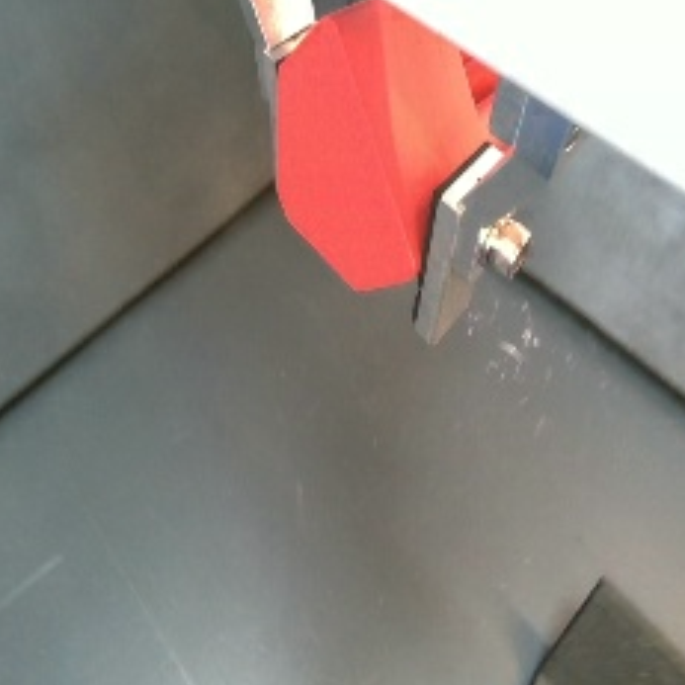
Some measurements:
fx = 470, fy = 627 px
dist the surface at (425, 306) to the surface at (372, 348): 14.0 centimetres
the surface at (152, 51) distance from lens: 26.4 centimetres
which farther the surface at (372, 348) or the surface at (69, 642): the surface at (372, 348)
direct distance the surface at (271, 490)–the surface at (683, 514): 20.9 centimetres
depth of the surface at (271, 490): 23.0 centimetres
